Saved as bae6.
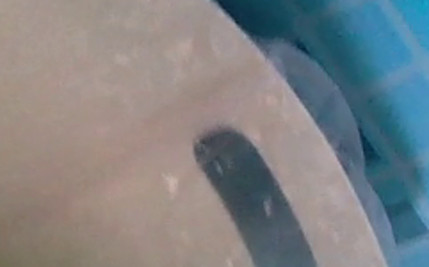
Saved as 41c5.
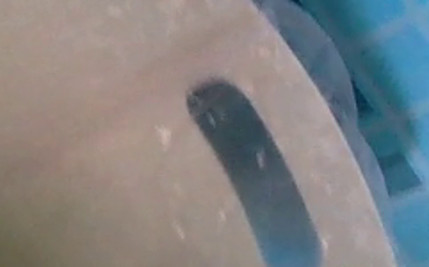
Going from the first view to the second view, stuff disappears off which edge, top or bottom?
Top
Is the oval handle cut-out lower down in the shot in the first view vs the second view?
Yes
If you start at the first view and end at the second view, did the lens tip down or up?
Down
